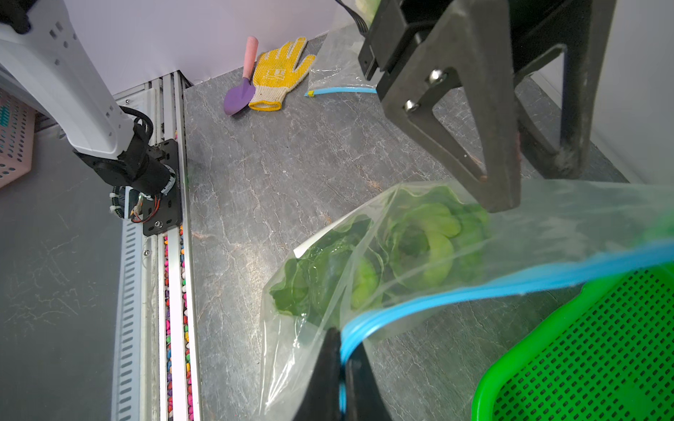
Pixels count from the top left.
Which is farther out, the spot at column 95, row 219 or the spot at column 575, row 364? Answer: The spot at column 95, row 219
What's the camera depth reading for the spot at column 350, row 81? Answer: Roughly 52.3 centimetres
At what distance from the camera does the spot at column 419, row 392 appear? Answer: Roughly 31.2 centimetres
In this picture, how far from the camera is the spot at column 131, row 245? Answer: Roughly 45.3 centimetres
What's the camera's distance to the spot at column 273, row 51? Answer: Roughly 59.1 centimetres
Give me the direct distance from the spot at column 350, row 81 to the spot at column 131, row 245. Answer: Roughly 52.9 centimetres
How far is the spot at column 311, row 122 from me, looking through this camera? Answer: Roughly 49.9 centimetres
